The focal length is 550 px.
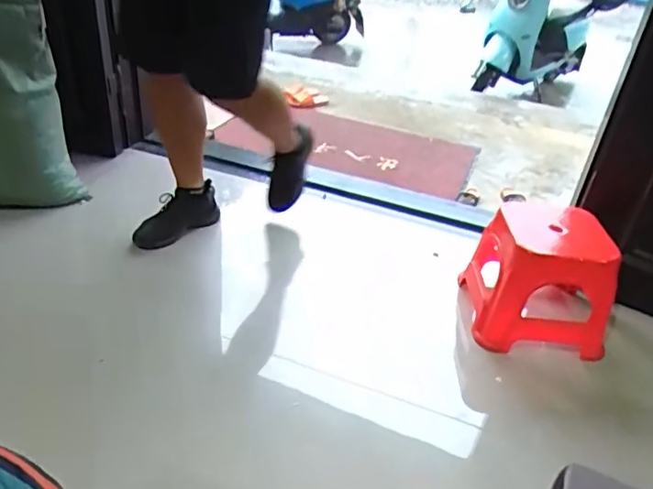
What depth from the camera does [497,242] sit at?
141.9cm

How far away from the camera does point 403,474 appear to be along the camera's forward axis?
1.952m

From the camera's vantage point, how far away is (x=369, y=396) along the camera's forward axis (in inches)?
81.77

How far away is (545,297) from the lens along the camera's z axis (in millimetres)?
1537

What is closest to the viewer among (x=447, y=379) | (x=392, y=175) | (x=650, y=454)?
(x=650, y=454)

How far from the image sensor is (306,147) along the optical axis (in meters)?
1.688

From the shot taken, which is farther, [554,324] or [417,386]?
[417,386]

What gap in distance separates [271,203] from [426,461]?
1054mm

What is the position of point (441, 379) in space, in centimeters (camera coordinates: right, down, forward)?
(45.3, 53.2, 218.2)

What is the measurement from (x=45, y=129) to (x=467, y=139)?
67.76 inches

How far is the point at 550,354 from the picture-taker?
135.8cm

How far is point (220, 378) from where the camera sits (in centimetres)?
195.6

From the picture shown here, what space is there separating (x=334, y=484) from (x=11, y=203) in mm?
1462

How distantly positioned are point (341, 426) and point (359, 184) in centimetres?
89.5

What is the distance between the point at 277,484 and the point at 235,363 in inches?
19.21

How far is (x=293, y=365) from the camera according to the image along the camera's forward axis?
203.4 centimetres

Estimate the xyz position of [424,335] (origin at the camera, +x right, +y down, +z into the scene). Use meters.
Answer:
(0.386, 0.361, 2.192)

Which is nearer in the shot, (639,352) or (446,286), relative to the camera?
(639,352)

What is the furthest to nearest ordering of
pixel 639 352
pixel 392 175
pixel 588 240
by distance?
pixel 392 175, pixel 639 352, pixel 588 240

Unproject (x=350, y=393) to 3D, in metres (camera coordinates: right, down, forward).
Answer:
(0.092, 0.564, 2.097)

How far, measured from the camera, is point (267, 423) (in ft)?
6.740

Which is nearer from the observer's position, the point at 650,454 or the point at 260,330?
the point at 650,454

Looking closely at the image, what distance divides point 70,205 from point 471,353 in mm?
1320
